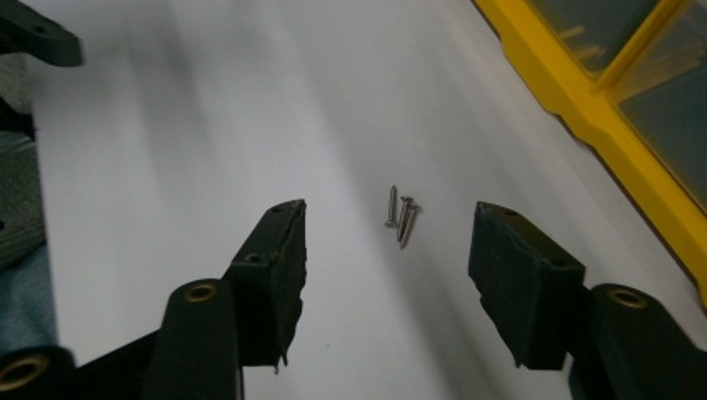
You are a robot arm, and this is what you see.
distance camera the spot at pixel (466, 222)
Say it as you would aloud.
Nineteen centimetres

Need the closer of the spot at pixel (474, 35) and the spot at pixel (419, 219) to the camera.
The spot at pixel (419, 219)

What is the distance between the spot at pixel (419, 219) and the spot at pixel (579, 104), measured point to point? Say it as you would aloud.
Ten centimetres

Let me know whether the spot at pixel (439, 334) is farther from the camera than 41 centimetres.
Nope

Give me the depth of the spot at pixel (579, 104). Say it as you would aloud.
Eighteen centimetres

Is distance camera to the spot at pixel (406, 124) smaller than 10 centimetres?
Nope

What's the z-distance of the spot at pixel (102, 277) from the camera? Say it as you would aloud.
Twenty-one centimetres

